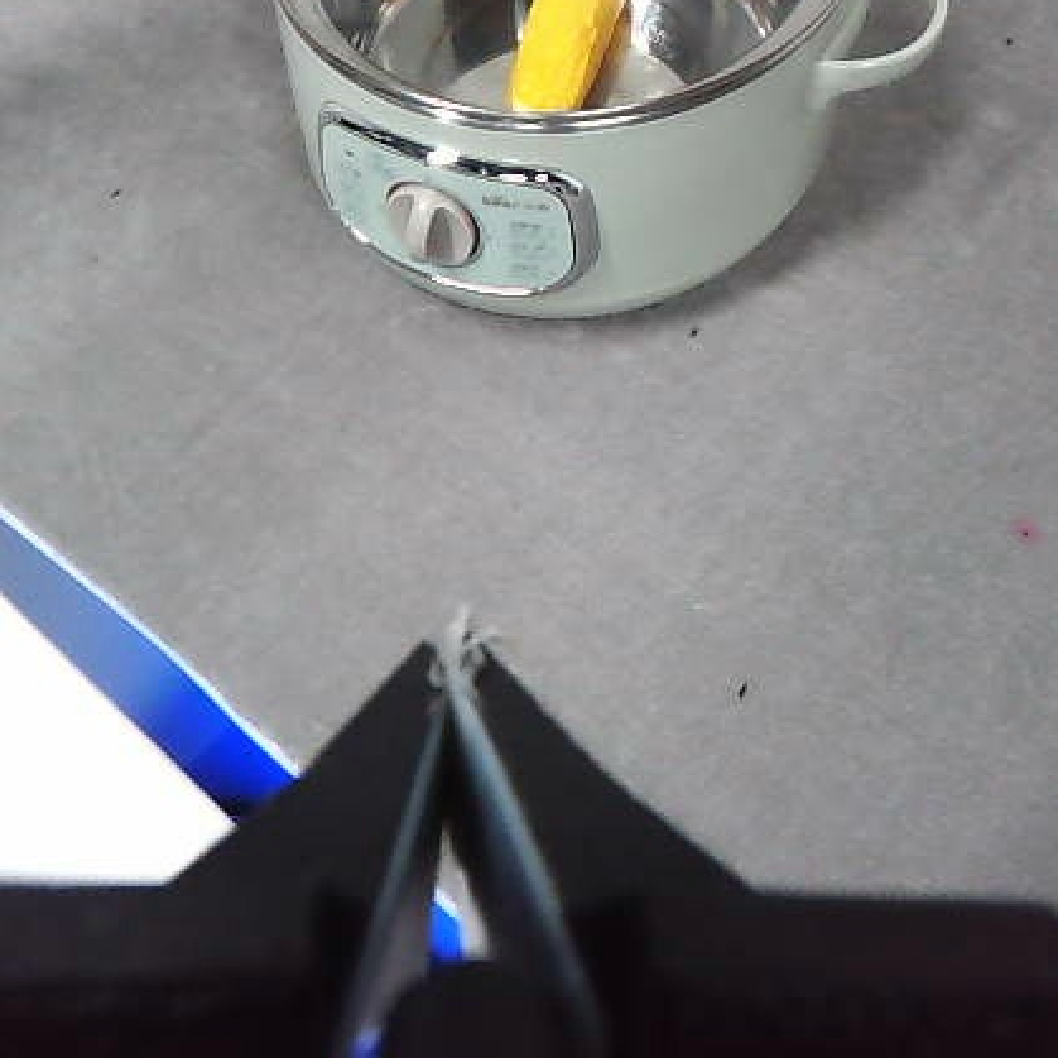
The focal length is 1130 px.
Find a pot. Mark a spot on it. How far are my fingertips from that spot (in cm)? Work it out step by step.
Where the fingertips would meet: at (460, 668), depth ≈ 13.4 cm
Pot: at (584, 122), depth ≈ 38.8 cm
Forward = object depth - fingertip depth = 38.8 - 13.4 = 25.4 cm
Right of the fingertips ≈ 4.2 cm
Down from the fingertips ≈ -13.7 cm
Straight-line distance = √(forward² + right² + down²) = √(25.4² + 4.2² + (-13.7)²) = 29.2 cm
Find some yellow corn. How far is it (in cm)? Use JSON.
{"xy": [574, 11], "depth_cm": 49.2}
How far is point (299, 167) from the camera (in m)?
0.567
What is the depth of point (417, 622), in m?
0.454
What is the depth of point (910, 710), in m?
0.424
